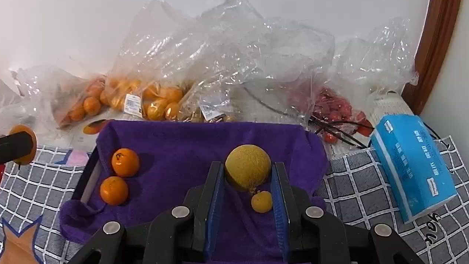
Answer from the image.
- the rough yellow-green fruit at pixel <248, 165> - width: 23 millimeters
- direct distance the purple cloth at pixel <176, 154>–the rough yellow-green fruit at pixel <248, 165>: 250 millimeters
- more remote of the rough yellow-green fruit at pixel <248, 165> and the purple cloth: the purple cloth
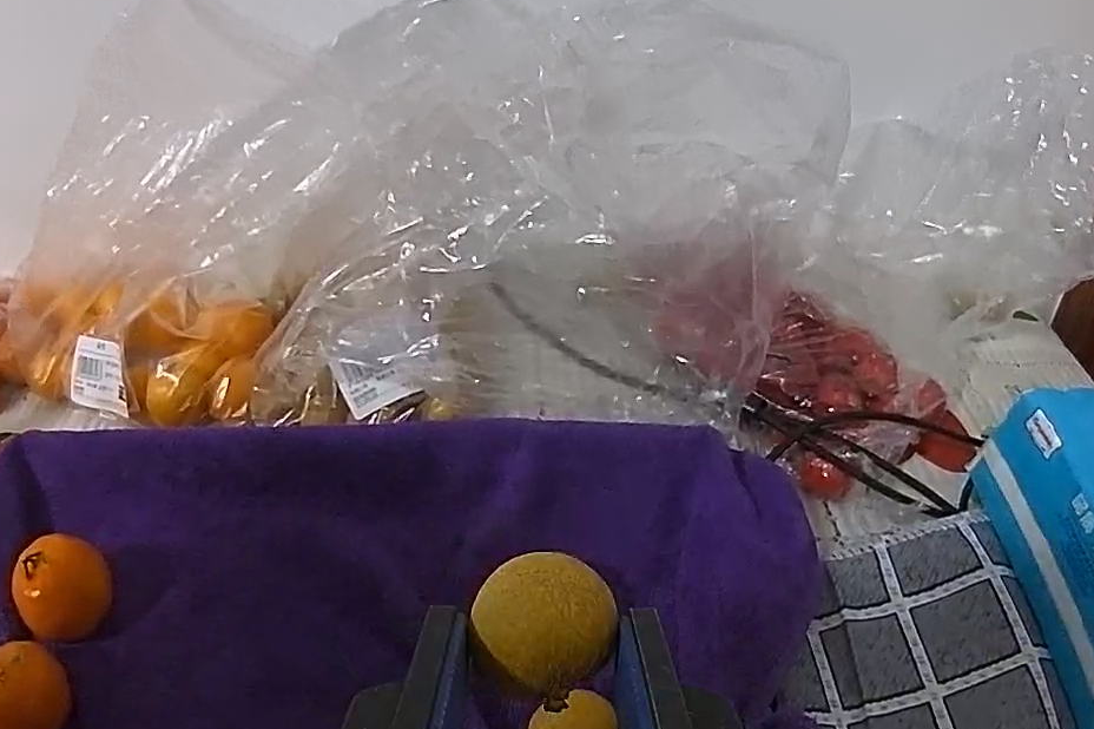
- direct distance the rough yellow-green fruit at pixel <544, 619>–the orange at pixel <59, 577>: 217 millimeters
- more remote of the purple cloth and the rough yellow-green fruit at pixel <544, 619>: the purple cloth
